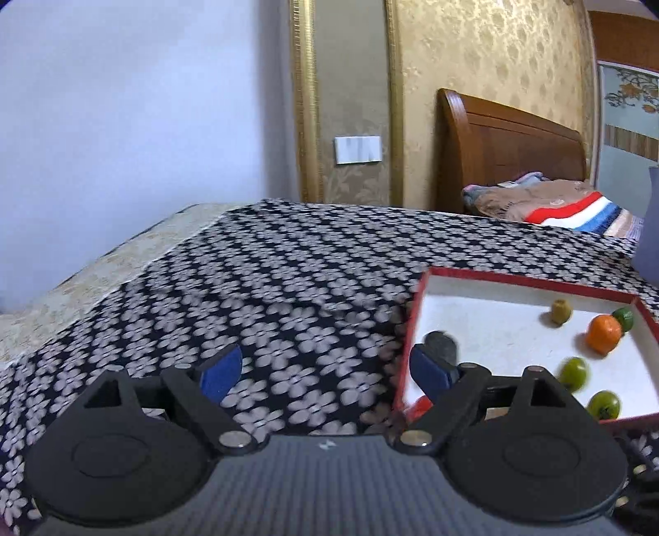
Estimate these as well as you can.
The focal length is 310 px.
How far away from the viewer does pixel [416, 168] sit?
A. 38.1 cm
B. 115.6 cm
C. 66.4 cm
B
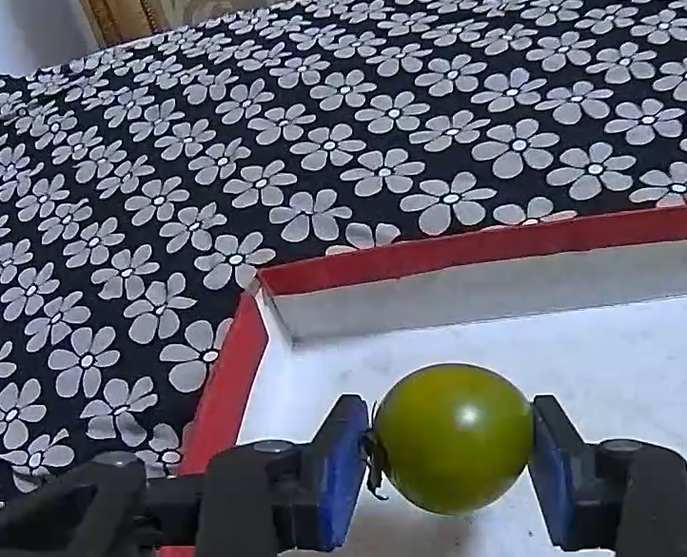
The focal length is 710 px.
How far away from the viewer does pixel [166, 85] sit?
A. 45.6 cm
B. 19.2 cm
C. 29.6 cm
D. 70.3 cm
A
